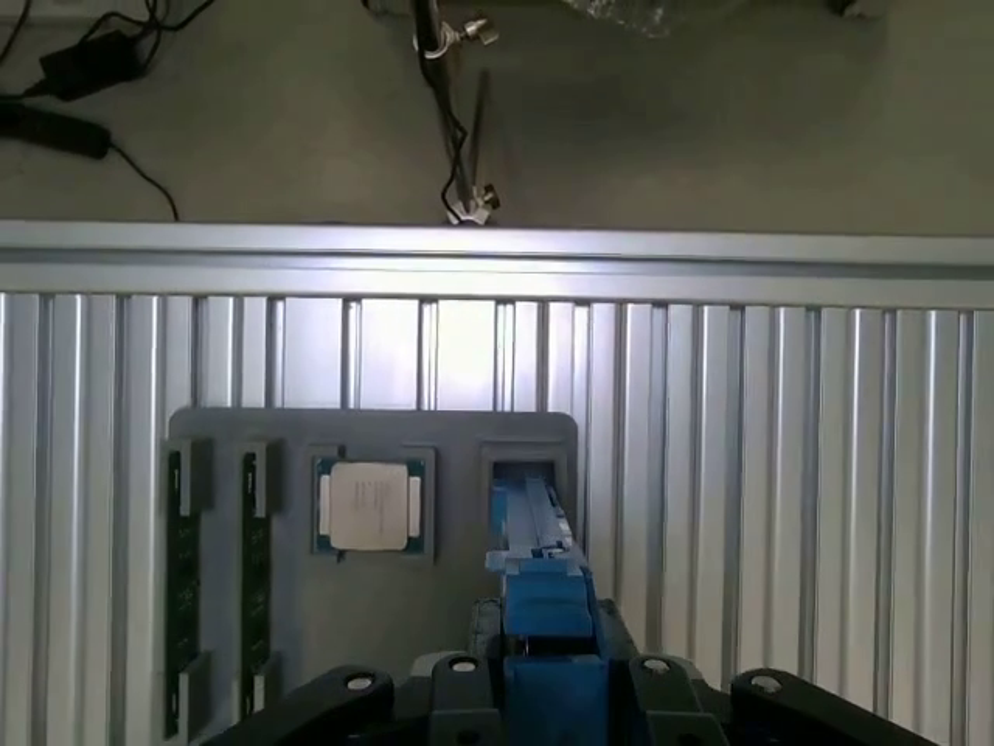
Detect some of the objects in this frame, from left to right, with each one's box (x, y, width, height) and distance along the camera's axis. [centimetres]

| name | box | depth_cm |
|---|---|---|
| black power adapter | [39, 31, 105, 70] | 114.0 |
| green RAM stick | [165, 448, 35, 290] | 28.7 |
| gray plastic tray | [166, 409, 410, 334] | 30.3 |
| green RAM stick | [239, 448, 31, 272] | 28.6 |
| metal clamp stand | [412, 0, 88, 225] | 38.4 |

